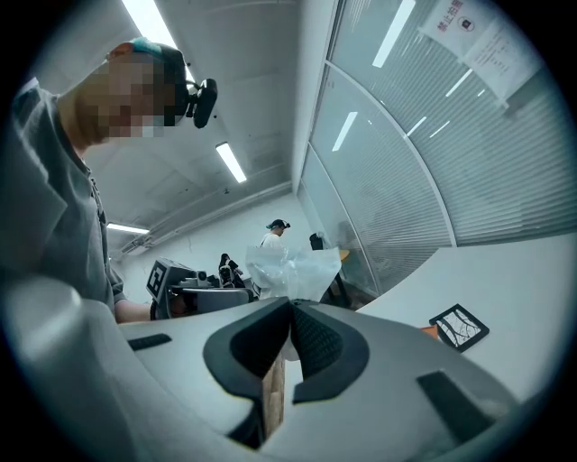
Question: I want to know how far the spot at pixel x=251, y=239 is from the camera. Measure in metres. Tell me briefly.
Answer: Roughly 3.82 m.

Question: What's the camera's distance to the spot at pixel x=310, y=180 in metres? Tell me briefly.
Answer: Maybe 2.33 m.

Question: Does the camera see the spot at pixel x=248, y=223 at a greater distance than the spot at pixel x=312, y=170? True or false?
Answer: True

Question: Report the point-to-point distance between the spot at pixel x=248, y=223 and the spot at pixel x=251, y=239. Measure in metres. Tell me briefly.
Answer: It's about 0.49 m.

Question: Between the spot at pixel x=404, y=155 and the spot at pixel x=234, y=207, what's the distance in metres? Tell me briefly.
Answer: It comes to 3.74 m.

